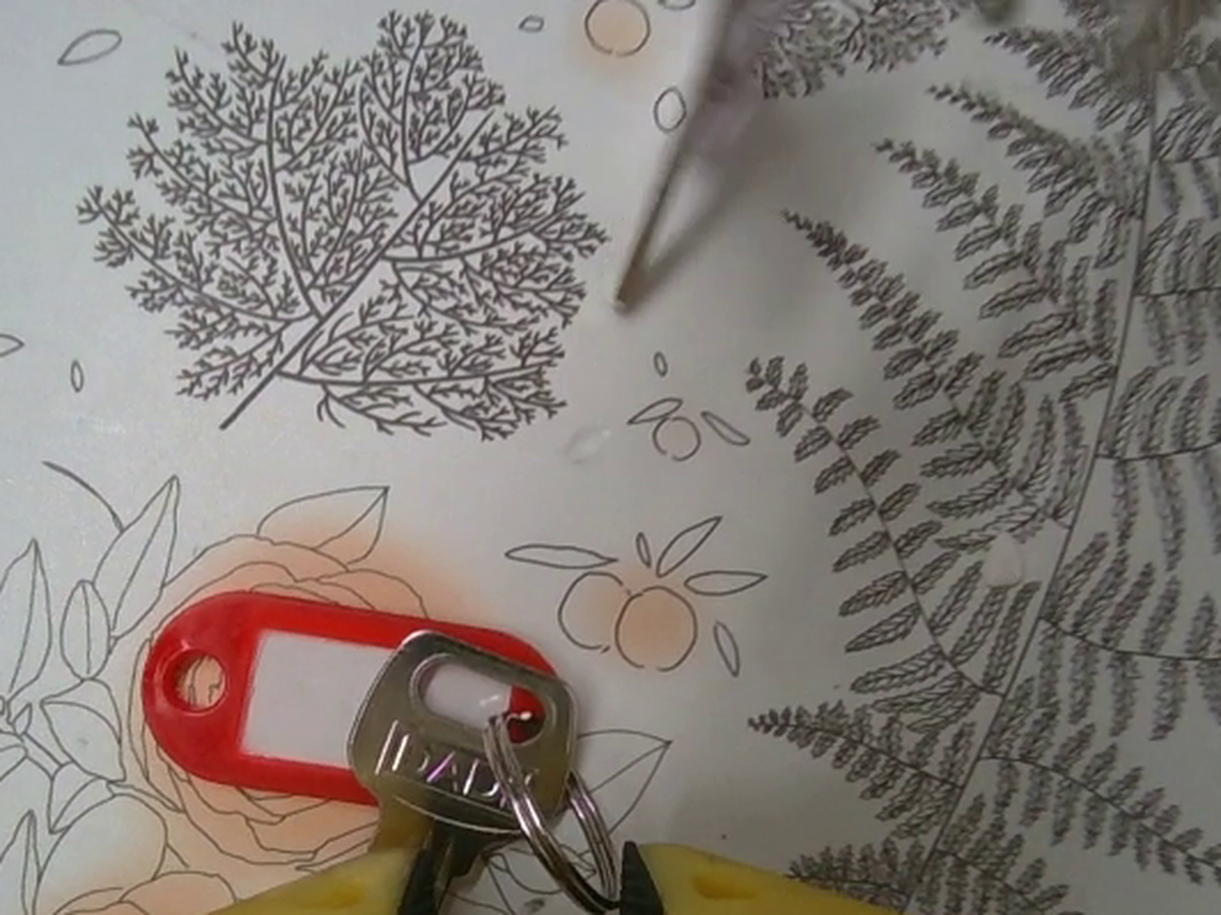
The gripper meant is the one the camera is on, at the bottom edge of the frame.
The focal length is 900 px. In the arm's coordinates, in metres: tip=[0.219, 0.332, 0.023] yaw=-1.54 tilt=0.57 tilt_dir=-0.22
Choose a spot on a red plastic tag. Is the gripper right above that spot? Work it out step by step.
Red plastic tag: pixel (207, 721)
Where the gripper would land: (513, 865)
Offset right in the picture ≈ -0.034 m
Offset up in the picture ≈ 0.018 m
Picture right, in the arm's axes = (cos(yaw), sin(yaw)) = (cos(-1.54), sin(-1.54)) = (0.031, -1.000)
Picture up, in the arm's axes = (-sin(yaw), cos(yaw)) = (1.000, 0.031)
Move = offset right × picture right + offset up × picture up = -0.034 × (0.031, -1.000) + 0.018 × (1.000, 0.031) = (0.017, 0.035) m
New position = tip + move = (0.219, 0.332) + (0.017, 0.035) = (0.236, 0.367) m
Distance to move = √(0.017² + 0.035²) = 0.039 m
Lined up (within 0.02 m)? 0.039 ≥ 0.02, so no
